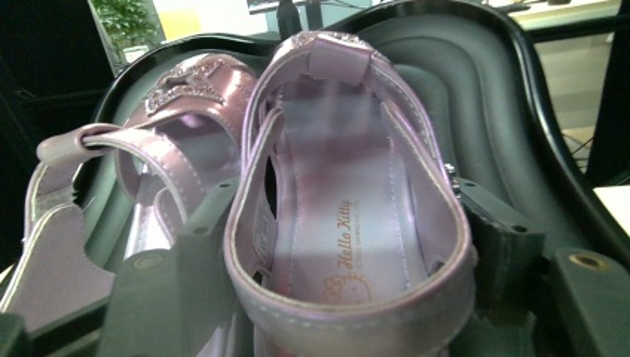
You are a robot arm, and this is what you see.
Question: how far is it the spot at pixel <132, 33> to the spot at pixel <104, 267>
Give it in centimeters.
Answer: 355.9 cm

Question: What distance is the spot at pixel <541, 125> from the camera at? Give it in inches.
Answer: 5.9 in

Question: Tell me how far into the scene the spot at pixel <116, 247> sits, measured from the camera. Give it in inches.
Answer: 6.6 in

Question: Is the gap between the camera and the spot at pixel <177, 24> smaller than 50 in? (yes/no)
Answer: no

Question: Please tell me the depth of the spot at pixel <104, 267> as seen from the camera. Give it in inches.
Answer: 6.3 in

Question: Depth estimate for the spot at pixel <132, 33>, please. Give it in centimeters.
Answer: 301.3 cm

